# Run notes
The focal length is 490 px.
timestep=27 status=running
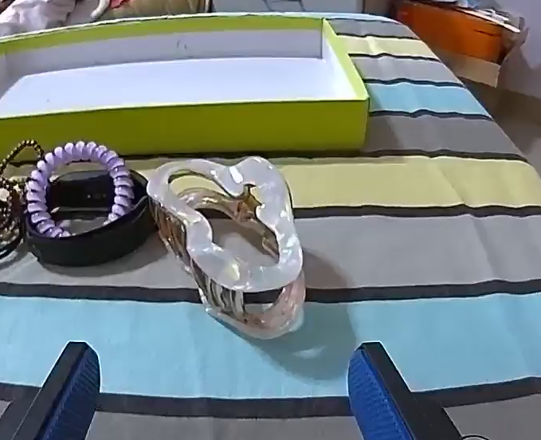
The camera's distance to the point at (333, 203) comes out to 24.6 centimetres.
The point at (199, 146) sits 27.3 centimetres from the camera.
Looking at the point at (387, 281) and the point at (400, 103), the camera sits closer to the point at (387, 281).
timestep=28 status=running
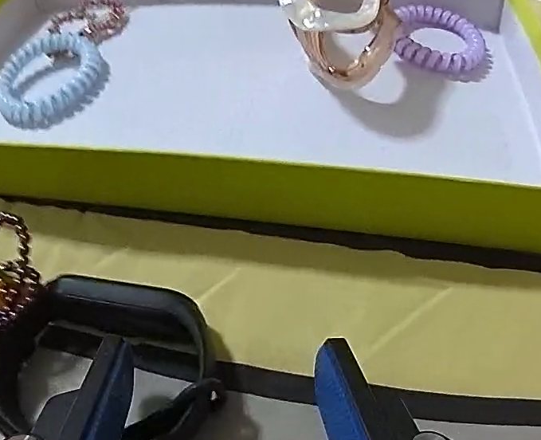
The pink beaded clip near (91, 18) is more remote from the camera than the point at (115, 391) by 14.5 centimetres.
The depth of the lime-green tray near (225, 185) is 14.4 centimetres.
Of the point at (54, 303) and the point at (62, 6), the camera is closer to the point at (54, 303).
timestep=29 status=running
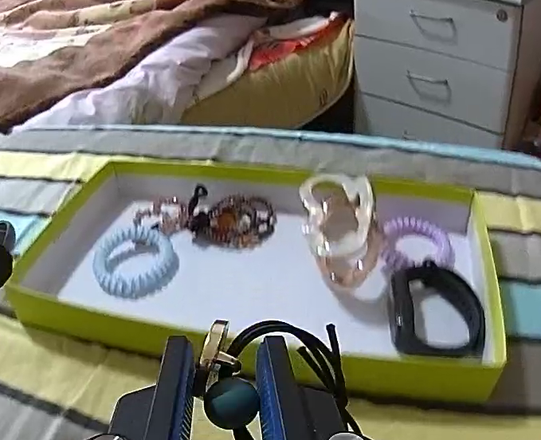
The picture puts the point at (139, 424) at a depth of 8.2 centimetres.
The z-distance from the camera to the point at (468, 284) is 26.7 centimetres.
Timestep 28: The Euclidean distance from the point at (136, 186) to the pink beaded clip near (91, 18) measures 14.3 centimetres.
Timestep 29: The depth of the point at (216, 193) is 36.5 centimetres.
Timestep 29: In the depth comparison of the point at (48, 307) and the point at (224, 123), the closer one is the point at (48, 307).
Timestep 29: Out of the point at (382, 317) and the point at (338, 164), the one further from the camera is the point at (338, 164).
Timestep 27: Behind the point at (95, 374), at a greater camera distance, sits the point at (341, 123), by 16.3 centimetres.
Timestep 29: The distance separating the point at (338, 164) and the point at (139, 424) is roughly 35.2 centimetres.
